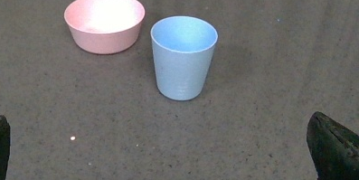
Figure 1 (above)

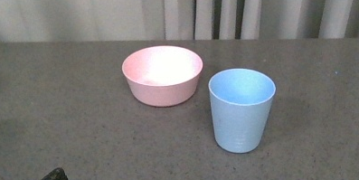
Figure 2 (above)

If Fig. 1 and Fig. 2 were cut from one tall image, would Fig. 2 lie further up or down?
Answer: up
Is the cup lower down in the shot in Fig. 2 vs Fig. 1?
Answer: yes
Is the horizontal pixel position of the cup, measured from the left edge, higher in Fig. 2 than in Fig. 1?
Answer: yes
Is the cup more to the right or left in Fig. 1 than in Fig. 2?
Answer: left
